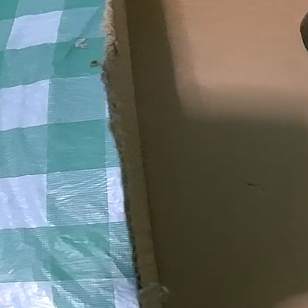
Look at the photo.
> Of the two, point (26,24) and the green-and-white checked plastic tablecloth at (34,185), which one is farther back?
point (26,24)
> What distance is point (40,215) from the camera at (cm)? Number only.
18.2
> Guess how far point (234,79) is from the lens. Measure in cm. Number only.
20.4
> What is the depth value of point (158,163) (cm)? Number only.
18.8
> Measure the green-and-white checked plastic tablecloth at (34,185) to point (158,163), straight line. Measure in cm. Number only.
7.0
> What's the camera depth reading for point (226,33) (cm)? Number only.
21.5
